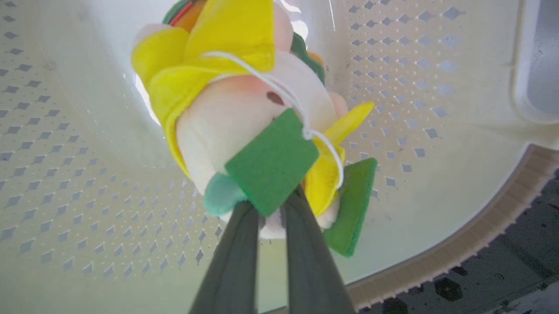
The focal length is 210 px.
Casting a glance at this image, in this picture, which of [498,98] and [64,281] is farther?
[64,281]

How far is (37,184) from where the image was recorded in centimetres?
13.8

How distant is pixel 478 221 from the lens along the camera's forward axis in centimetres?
10.0

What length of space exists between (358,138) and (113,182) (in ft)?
0.708

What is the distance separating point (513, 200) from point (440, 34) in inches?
3.67

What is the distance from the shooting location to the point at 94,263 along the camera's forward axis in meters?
0.141

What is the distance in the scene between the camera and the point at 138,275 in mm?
142

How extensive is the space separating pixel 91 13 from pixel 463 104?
0.277m

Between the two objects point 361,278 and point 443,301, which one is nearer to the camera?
point 361,278

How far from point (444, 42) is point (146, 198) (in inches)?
9.64

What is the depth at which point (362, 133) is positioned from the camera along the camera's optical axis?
0.585ft

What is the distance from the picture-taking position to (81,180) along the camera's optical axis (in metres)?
0.166

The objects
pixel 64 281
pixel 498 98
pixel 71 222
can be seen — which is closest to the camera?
pixel 498 98

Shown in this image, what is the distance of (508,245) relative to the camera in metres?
0.237

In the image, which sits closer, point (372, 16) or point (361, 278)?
point (361, 278)

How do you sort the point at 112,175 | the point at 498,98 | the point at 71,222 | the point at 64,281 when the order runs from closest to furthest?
the point at 498,98 → the point at 64,281 → the point at 71,222 → the point at 112,175

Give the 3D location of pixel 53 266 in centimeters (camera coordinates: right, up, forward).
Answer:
(-13.9, -7.2, 12.6)

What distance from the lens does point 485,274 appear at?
220mm

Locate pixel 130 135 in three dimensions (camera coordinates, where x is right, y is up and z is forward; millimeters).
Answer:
(-143, 16, 209)

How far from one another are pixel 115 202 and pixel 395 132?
0.754ft

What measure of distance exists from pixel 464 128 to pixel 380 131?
0.188ft

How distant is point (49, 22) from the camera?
158 mm

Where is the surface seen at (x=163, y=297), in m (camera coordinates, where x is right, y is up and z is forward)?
(-0.070, -0.091, 0.130)
